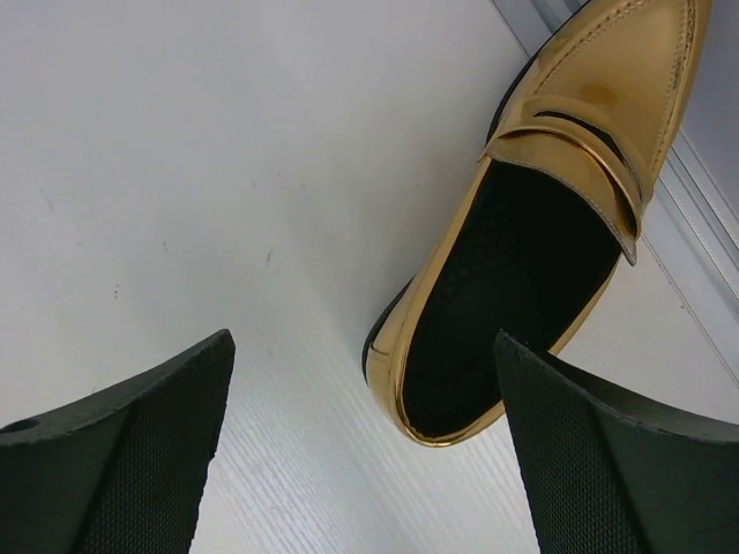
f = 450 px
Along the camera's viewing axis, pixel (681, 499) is 6.0 centimeters out.
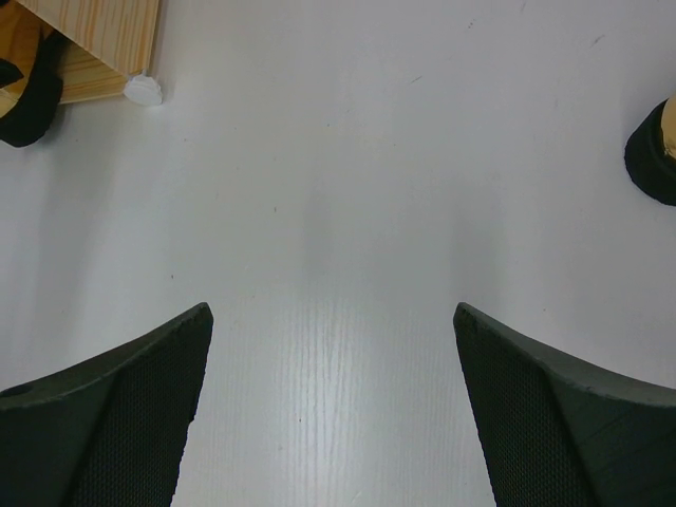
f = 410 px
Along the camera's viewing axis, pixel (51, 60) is 44.4 centimeters out.
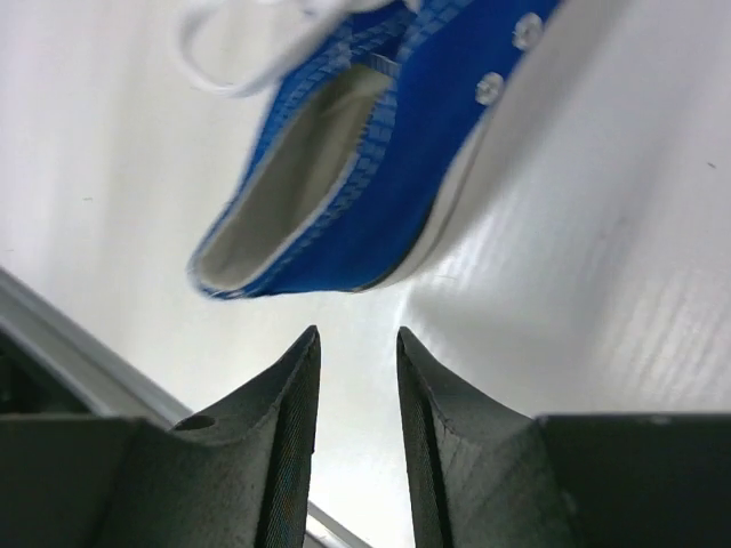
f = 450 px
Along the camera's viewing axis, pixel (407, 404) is 11.2 centimeters out.
